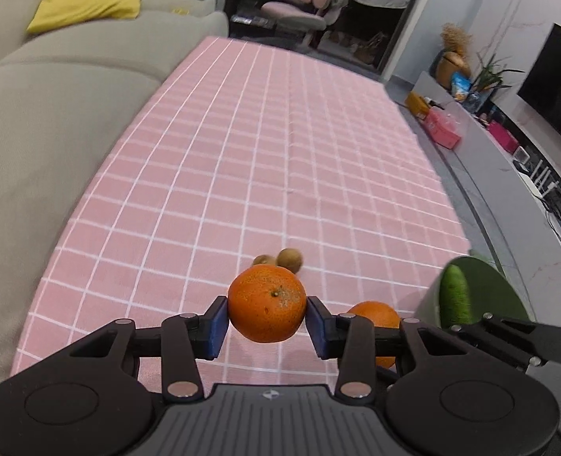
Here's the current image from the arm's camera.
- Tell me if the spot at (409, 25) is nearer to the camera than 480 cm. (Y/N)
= Y
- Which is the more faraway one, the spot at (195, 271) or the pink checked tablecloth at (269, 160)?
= pink checked tablecloth at (269, 160)
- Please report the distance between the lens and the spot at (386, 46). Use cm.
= 264.0
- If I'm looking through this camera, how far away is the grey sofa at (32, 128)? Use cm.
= 33.5
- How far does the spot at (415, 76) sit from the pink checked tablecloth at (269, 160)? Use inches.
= 115.9
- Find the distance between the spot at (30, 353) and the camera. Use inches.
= 6.8
